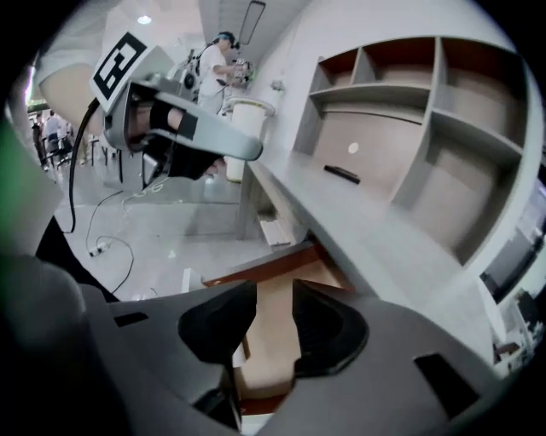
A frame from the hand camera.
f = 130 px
Quick one: depth of point 172,115 in centimetres? roughly 7.6 cm
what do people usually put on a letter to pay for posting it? a postage stamp
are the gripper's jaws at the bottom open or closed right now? open, with a gap between them
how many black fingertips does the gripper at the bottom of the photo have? it has two black fingertips.
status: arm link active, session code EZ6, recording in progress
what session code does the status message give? the session code is EZ6.
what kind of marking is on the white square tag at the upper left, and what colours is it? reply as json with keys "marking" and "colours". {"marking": "blocky square marker pattern", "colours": ["black", "white"]}
